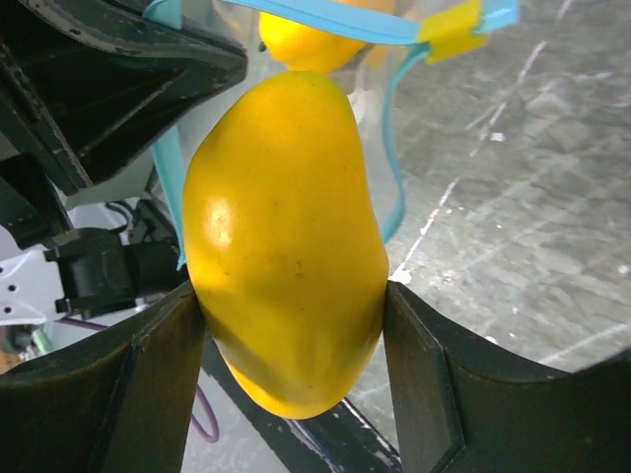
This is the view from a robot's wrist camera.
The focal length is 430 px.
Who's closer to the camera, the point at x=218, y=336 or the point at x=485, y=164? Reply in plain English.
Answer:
The point at x=218, y=336 sits closer.
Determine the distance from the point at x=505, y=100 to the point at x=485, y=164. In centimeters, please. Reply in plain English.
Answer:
4.3 centimetres or so.
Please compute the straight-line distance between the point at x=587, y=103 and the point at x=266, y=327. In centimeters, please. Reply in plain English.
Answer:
I get 24.8 centimetres.
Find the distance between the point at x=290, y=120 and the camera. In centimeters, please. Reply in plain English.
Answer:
Depth: 10.6 centimetres.
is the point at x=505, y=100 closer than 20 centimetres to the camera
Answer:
No.
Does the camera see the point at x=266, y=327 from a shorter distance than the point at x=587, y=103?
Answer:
Yes.
